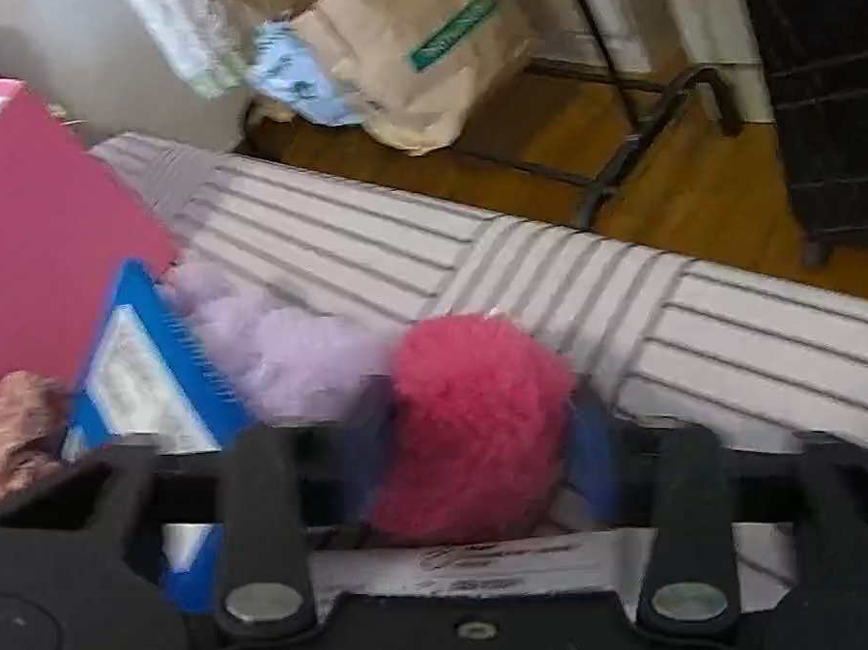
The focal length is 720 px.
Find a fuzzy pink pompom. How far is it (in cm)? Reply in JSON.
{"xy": [480, 397], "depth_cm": 13.4}
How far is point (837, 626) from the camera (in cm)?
4.8
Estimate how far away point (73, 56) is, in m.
1.328
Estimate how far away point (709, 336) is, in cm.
16.9
